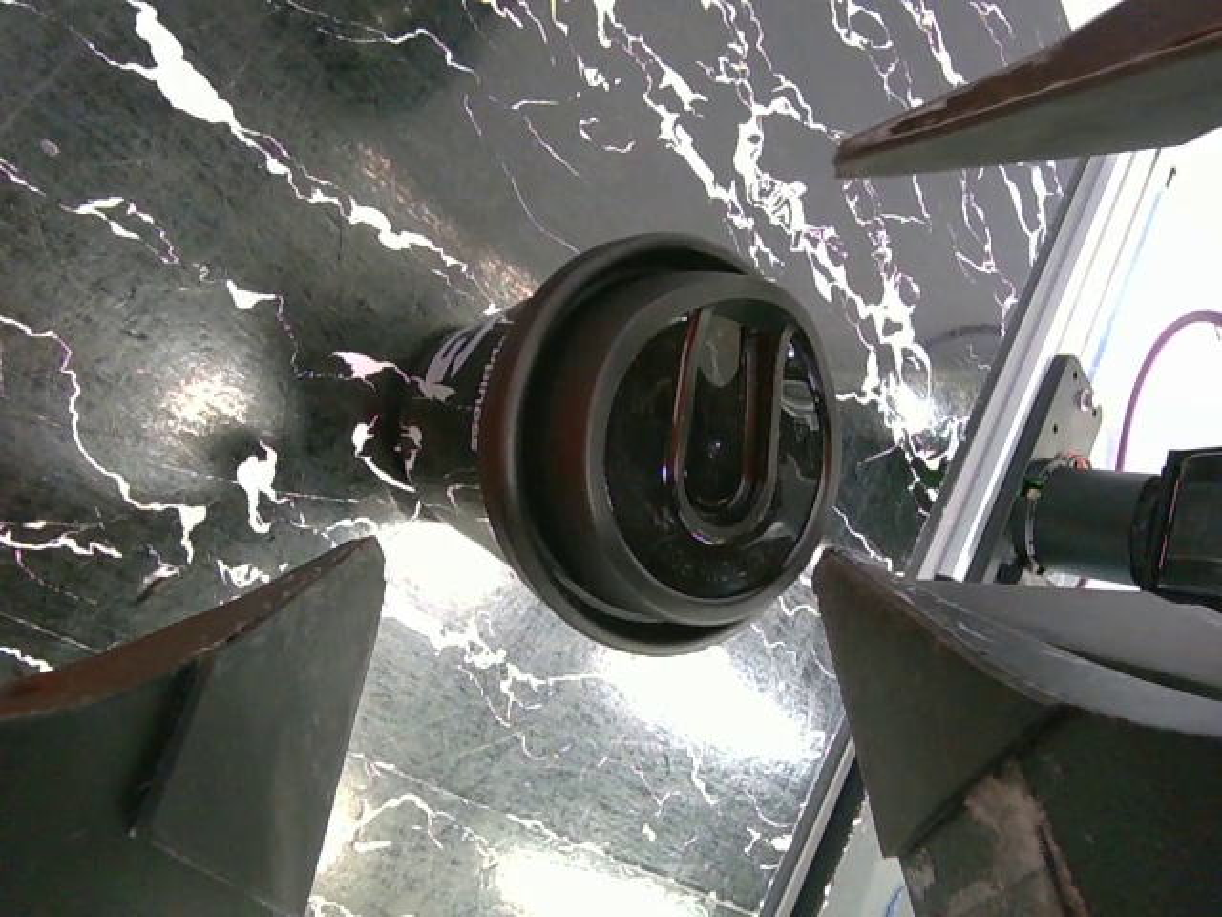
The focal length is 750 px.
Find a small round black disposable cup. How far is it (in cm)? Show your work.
Location: (506, 409)
Opposite edges: (519, 573), (759, 276)
Apparent span = sqrt((759 - 519)**2 + (573 - 276)**2) = 382 px
Actual span ~ 7.5 cm
Distance = focal length * actual span / apparent span = 750 * 7.5 / 382 = 14.7 cm
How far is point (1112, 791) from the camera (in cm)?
6.4
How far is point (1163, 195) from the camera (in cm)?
53.8
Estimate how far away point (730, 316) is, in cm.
14.9
